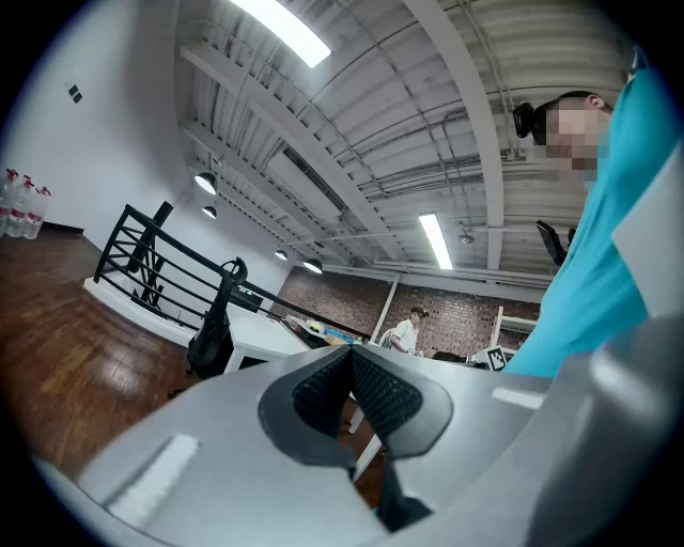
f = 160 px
### Say the depth of the spot at pixel column 279, row 387. Give it in meters. Digits only.
0.057

